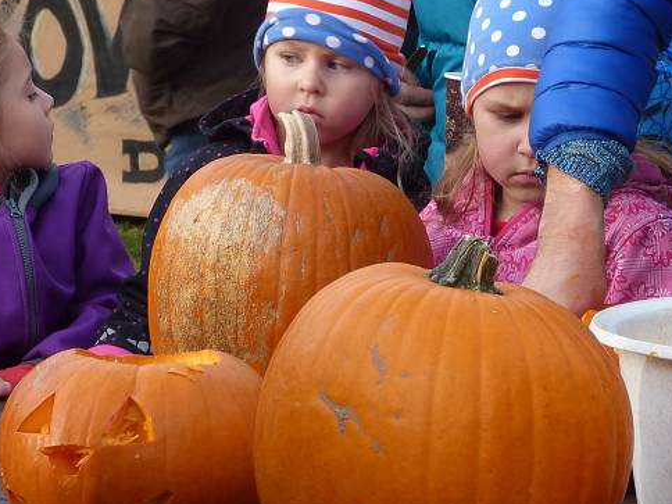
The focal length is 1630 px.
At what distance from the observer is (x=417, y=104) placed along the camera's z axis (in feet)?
12.1

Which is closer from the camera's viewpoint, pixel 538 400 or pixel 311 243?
pixel 538 400

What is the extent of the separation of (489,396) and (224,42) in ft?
11.5

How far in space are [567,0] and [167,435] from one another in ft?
3.59

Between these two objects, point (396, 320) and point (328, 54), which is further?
point (328, 54)

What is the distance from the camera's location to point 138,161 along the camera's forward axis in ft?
25.4

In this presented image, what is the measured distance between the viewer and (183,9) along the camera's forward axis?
16.2 feet

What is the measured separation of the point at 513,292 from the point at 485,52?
3.95 ft

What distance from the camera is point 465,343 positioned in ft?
6.05

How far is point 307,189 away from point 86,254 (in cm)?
93

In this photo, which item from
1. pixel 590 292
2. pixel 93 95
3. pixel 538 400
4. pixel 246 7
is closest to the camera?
pixel 538 400

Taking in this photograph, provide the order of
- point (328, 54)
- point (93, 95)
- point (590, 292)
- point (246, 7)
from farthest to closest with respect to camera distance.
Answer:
point (93, 95)
point (246, 7)
point (328, 54)
point (590, 292)

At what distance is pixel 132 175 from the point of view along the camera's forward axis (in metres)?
7.74

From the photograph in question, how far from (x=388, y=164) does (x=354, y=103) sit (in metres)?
0.15

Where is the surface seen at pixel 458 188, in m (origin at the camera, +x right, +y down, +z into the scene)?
(0.24, -0.13, 3.25)

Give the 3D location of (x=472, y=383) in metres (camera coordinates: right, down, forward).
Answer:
(0.15, 0.15, 1.83)

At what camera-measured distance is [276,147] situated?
11.5ft

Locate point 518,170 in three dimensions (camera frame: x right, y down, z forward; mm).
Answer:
(345, -155, 3086)

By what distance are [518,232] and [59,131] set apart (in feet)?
16.7

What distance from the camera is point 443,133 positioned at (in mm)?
3633

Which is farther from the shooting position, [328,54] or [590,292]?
[328,54]

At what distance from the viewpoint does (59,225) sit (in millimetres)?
3447

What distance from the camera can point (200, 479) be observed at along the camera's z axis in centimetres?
207
